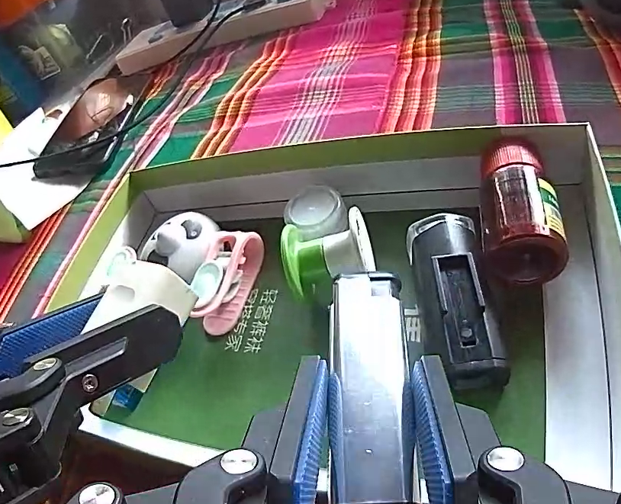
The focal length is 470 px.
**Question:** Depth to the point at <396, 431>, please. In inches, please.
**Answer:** about 4.2 in

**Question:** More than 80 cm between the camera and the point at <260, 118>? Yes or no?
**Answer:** no

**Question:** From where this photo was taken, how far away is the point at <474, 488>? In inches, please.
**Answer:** about 2.7 in

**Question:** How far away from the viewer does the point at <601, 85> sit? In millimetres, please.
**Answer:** about 229 mm

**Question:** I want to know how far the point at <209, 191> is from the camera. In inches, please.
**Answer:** about 9.9 in

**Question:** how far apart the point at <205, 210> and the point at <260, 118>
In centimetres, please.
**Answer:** about 8.8 cm

